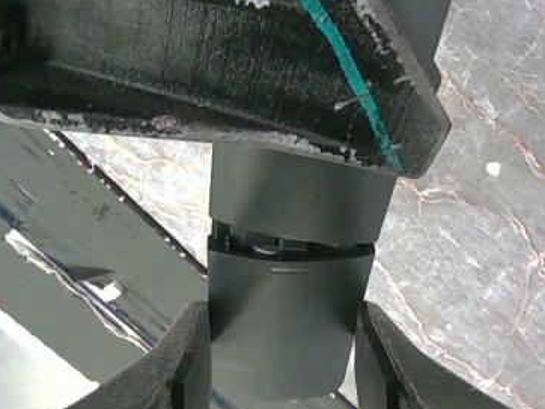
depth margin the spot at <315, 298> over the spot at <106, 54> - 1.6 inches
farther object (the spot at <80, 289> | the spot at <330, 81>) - The spot at <80, 289>
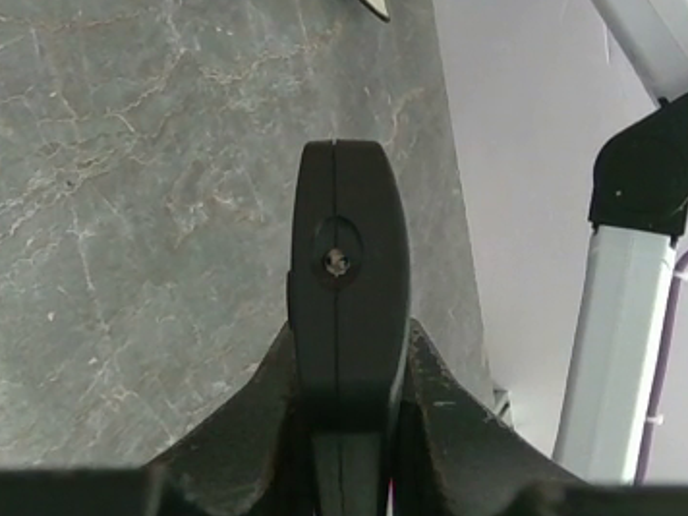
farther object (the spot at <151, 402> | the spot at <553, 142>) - The spot at <553, 142>
